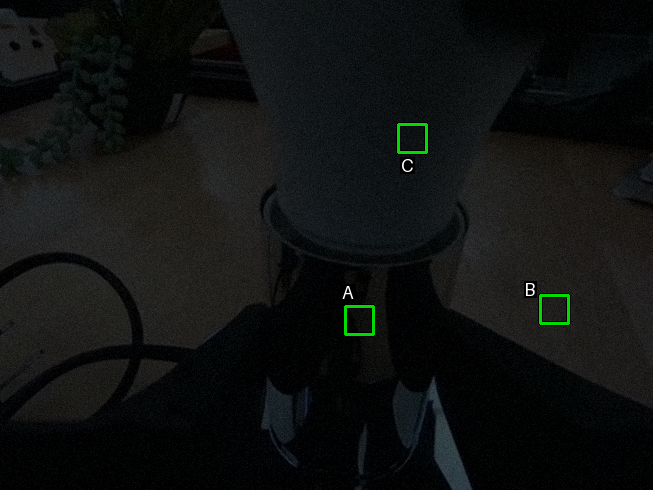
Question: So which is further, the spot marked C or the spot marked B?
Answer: the spot marked B

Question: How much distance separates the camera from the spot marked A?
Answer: 8.4 cm

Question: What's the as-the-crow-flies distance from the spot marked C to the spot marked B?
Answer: 14.9 cm

